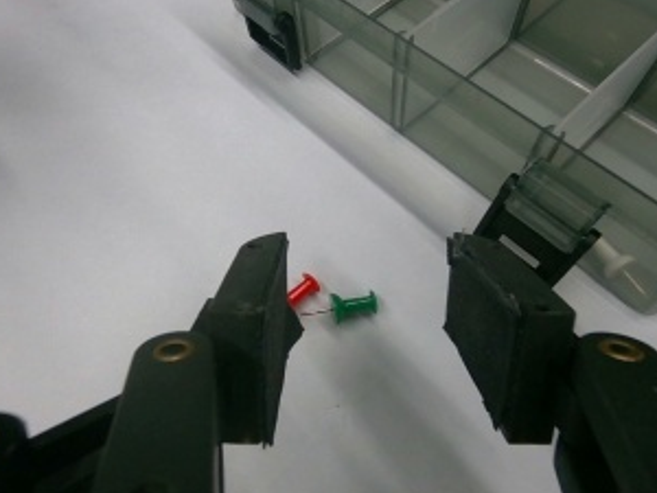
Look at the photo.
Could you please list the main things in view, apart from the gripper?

Pushpins and a compartment box

Pixel column 12, row 279 from the green pushpin at column 355, row 305, distance, in inches? Just the number.

4.4

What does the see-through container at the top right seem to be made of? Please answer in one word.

Plastic

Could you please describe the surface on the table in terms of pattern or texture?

The surface looks plain and smooth, with no printed pattern.

Next, the distance between the red pushpin at column 303, row 288 and the white pushpin at column 616, row 255. [inches] Just the number.

3.3

Tell me how far into the scene the red pushpin at column 303, row 288 sits, measured from the camera. [inches] Just the number.

5.4

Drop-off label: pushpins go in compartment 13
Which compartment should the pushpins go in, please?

Compartment 13

How far does the white pushpin at column 616, row 255 lie from the point of view of this shot, in inches? Just the number.

4.8

